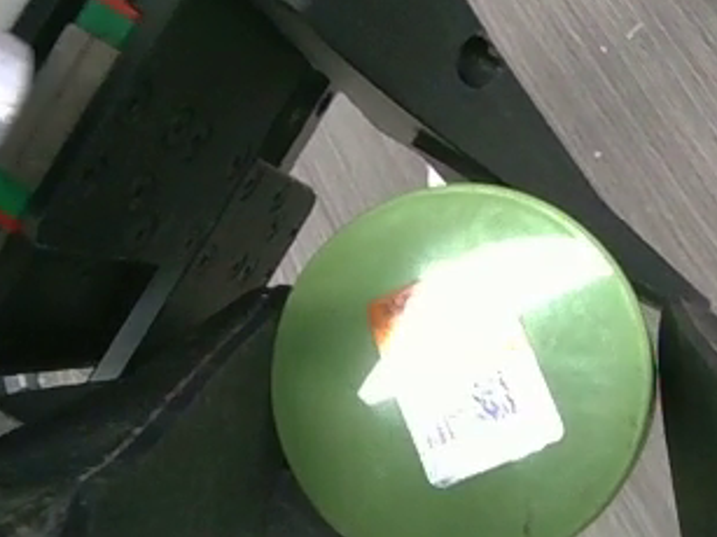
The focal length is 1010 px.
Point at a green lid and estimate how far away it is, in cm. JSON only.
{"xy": [458, 428], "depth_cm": 12.5}
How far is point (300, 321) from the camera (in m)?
0.132
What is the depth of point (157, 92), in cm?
12.5
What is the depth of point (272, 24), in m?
0.141
